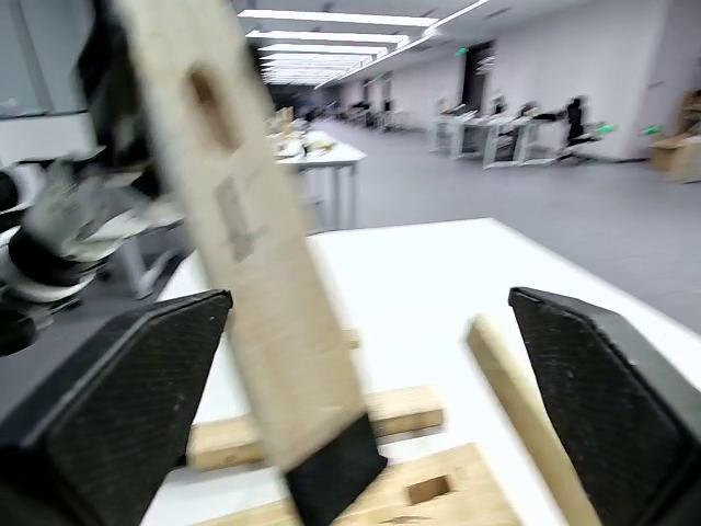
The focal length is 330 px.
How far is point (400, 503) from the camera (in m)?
0.229
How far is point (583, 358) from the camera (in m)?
0.067
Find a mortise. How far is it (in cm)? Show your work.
Position in the image: (432, 488)
Endpoints: (409, 496), (450, 483)
Size in the image = √((450 - 409)² + (496 - 483)²) = 43 px
Actual size ≈ 3.2 cm
Depth = focal length × actual size / size in the image = 330 × 3.2 / 43 = 24.6 cm
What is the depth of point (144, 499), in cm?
6.6
